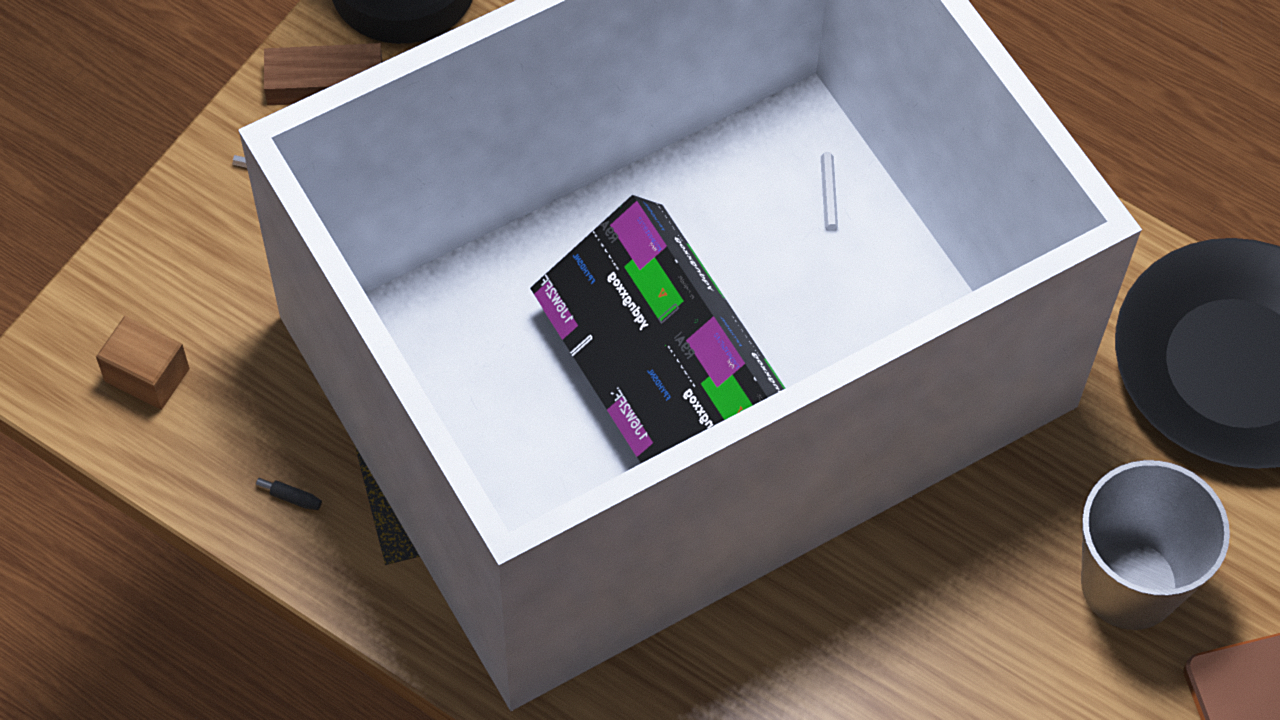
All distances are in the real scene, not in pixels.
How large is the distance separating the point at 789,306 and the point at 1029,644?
0.263 metres

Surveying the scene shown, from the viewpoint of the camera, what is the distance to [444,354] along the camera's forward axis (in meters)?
1.678

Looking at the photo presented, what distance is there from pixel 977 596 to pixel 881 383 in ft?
0.703

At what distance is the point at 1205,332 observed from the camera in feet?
5.553

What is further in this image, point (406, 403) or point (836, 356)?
point (836, 356)

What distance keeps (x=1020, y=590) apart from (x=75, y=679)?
1.000 metres

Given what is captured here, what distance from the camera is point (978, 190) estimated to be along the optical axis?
1.621 metres

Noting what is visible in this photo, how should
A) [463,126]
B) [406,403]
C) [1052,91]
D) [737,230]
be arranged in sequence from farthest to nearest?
1. [1052,91]
2. [737,230]
3. [463,126]
4. [406,403]

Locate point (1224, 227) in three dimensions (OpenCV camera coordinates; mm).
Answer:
(547, -124, 2527)

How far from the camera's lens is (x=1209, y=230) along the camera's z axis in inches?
99.43

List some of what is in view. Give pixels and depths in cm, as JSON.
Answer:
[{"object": "box", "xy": [653, 330], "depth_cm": 161.8}, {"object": "cup", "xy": [1149, 542], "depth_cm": 162.2}]

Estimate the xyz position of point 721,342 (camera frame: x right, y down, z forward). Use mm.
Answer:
(48, -10, 1594)

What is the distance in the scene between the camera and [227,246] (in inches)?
67.51

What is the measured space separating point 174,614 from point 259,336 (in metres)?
0.710

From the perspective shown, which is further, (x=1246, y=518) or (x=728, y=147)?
(x=728, y=147)

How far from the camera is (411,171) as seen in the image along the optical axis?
5.264ft

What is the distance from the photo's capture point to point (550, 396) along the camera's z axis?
1666 mm

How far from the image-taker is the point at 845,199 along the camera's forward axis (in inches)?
68.24
